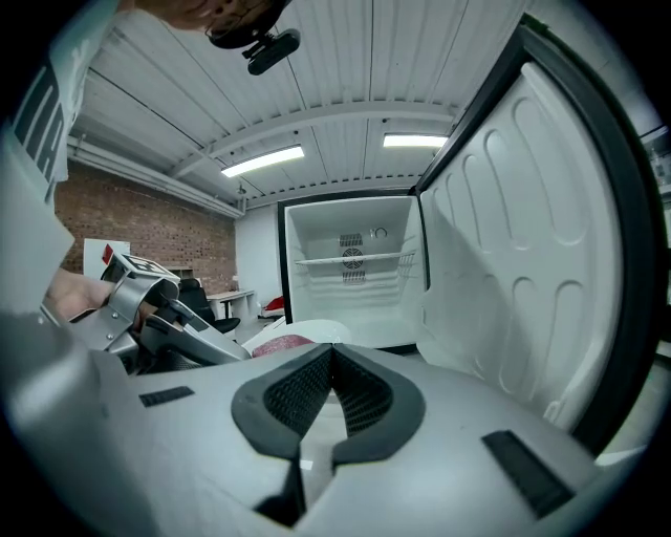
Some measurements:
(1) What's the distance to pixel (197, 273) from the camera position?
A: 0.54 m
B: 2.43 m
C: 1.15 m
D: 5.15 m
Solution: B
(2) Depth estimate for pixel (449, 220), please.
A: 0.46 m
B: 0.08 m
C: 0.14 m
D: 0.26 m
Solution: D
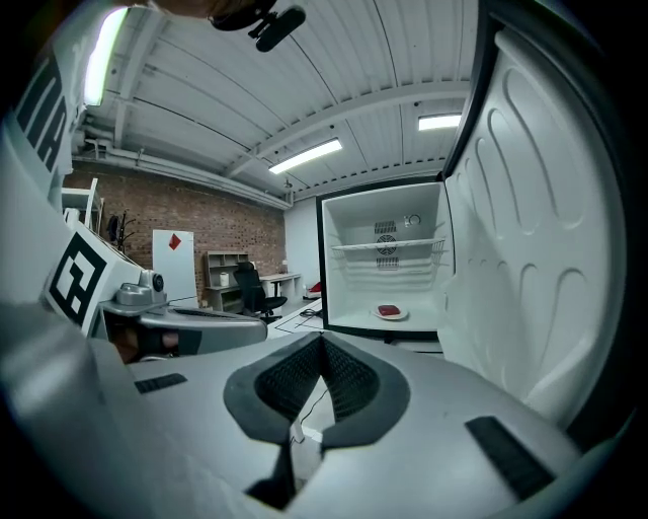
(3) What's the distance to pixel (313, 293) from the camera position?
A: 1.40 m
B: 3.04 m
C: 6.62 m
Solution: B
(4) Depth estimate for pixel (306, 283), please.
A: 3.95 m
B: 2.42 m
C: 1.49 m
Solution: A
